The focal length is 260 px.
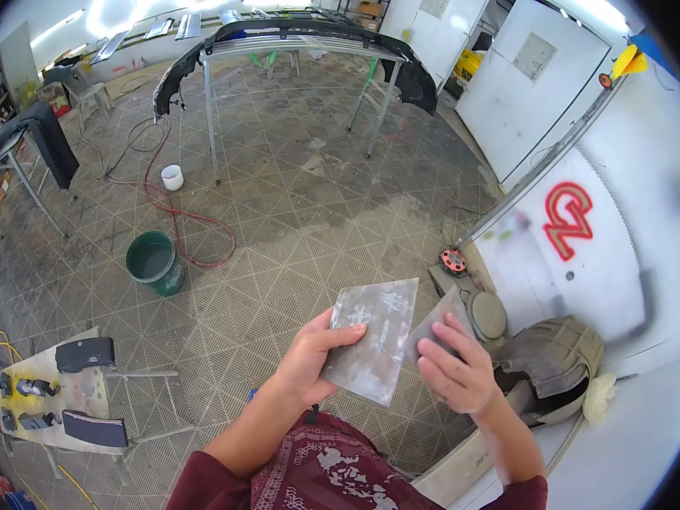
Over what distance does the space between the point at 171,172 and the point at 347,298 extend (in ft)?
6.239

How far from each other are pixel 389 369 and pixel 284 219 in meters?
1.648

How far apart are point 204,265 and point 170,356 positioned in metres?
0.618

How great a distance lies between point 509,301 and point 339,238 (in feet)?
4.238

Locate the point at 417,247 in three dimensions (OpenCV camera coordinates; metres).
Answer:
(0.599, -0.060, 1.947)

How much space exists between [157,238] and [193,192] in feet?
2.264

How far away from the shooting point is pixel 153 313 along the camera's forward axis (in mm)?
1292

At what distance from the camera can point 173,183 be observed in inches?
62.49

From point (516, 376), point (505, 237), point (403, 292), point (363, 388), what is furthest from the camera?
point (505, 237)

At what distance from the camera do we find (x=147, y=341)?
121.1 cm

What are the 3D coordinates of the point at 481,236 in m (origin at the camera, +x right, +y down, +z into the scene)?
(1.053, -0.146, 1.742)

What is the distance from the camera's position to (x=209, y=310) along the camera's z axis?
1384 mm

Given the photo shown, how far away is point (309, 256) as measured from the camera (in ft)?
5.529

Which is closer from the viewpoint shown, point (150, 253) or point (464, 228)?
point (150, 253)

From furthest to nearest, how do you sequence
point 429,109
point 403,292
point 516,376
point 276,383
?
point 429,109
point 516,376
point 403,292
point 276,383

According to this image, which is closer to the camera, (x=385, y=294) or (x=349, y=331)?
(x=349, y=331)

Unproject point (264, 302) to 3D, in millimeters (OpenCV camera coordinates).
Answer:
(-447, 279, 1484)

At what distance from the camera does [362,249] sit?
182.6 centimetres

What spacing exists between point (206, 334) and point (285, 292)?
21.47 inches

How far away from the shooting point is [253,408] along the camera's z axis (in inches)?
10.12

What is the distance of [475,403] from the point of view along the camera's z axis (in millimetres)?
243

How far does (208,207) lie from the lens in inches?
67.02

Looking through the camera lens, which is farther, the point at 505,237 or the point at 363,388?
the point at 505,237
